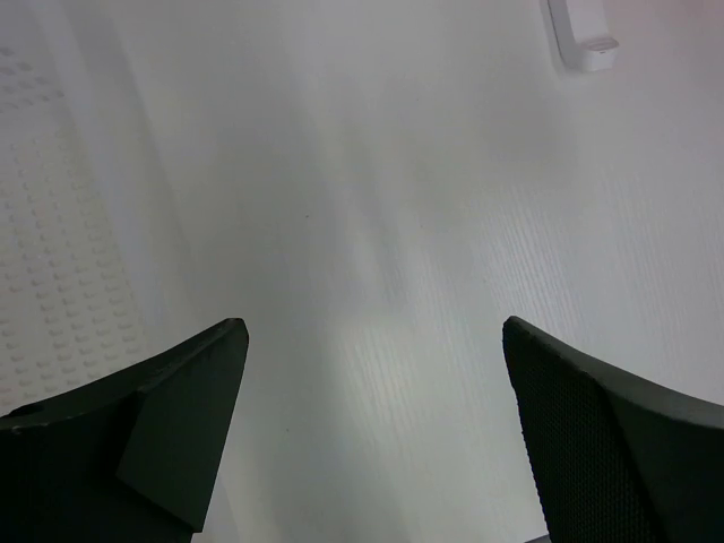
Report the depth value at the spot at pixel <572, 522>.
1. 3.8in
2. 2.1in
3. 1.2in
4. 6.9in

1

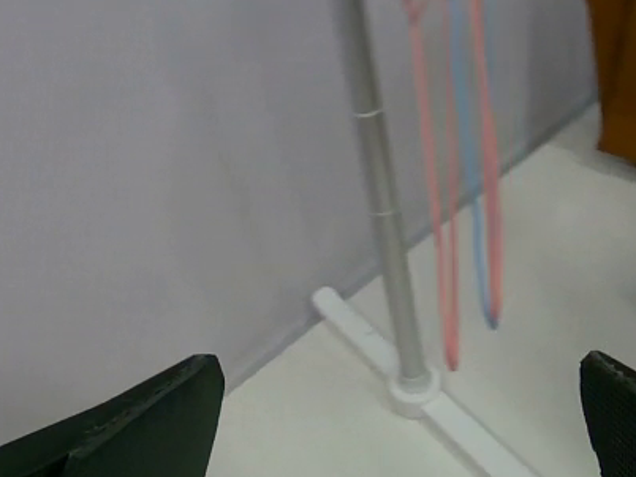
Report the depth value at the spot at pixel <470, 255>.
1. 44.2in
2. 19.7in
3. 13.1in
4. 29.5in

4

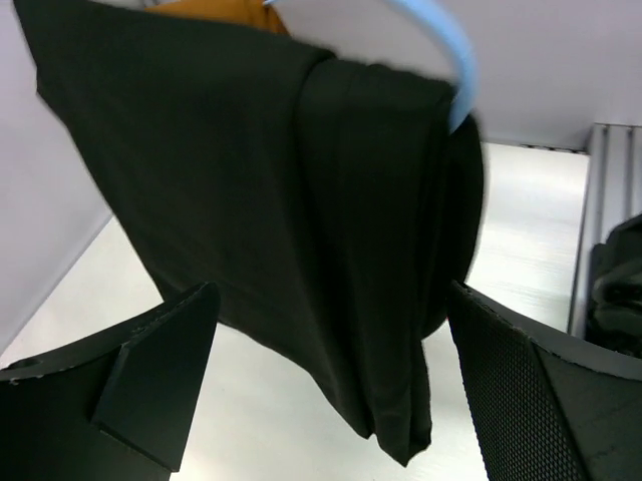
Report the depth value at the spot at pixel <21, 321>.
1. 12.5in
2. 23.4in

2

